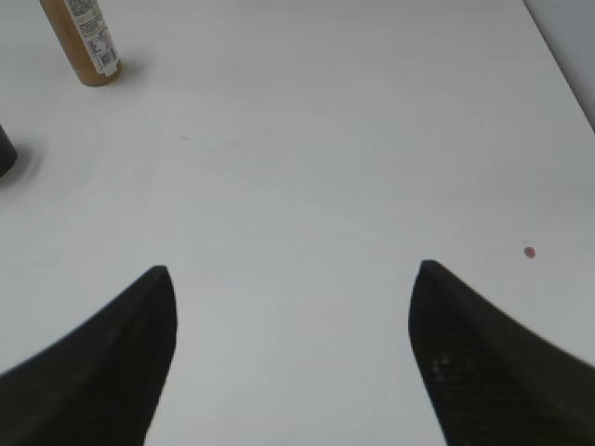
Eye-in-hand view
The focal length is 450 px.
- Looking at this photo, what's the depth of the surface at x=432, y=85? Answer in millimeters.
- Around 493 millimeters
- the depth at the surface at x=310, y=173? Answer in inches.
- Around 16.8 inches
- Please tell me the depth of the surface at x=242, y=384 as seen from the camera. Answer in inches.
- Around 12.5 inches
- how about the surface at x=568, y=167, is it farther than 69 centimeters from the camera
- No
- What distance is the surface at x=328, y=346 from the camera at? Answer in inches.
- Around 13.0 inches
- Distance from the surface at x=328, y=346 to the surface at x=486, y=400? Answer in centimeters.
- Around 25.7 centimeters
